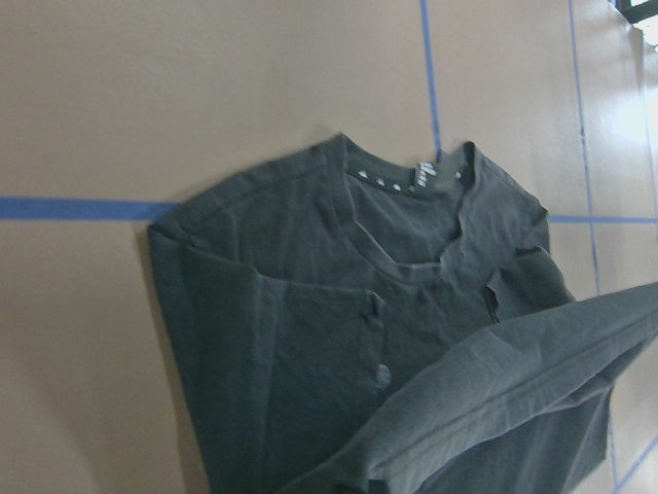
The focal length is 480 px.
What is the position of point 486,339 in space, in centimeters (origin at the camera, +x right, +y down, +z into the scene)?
(7.7, 4.4, 23.5)

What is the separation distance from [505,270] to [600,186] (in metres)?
0.37

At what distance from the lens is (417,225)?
1.331 feet

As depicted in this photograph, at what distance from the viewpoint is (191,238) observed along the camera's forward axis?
0.26 metres

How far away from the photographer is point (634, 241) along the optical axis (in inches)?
33.99

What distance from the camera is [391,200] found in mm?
386

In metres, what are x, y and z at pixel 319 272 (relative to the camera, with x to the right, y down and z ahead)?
(-0.007, 0.015, 0.321)

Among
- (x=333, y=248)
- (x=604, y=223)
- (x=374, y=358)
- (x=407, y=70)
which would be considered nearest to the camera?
(x=333, y=248)

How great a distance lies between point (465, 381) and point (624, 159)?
2.722 feet

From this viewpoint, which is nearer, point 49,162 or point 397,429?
point 397,429

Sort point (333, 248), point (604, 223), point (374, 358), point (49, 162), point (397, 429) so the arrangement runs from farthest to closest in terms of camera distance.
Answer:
point (604, 223), point (374, 358), point (333, 248), point (49, 162), point (397, 429)

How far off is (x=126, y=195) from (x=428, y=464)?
0.19 meters

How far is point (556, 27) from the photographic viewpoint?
2.211 feet

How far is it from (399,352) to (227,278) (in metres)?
0.17

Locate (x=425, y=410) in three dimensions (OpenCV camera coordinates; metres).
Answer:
(0.038, 0.063, 0.188)

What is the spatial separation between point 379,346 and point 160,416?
6.59 inches

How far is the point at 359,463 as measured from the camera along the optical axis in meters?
0.16

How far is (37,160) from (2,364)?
90 millimetres

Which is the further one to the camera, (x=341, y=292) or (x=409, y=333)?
(x=409, y=333)

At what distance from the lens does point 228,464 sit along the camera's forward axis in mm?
265

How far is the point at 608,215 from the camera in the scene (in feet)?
2.52

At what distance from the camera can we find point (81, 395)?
220 mm
